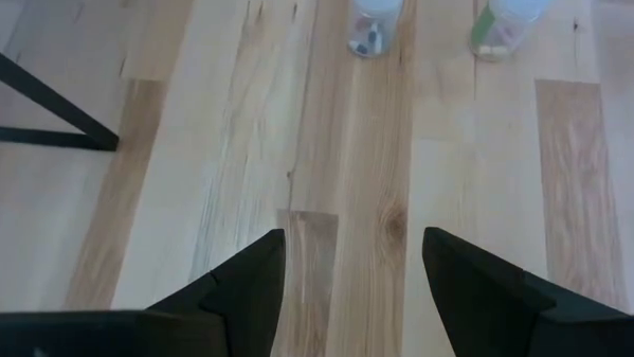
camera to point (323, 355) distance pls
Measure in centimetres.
19.7 centimetres from the camera.
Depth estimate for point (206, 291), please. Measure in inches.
That's 2.6 inches.
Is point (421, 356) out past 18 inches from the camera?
Nope
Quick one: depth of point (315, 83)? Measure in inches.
Somewhere near 9.9 inches.
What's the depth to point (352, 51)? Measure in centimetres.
The camera is 25.8 centimetres from point (352, 51).
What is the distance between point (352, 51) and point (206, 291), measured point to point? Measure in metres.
Best guess: 0.231 metres.
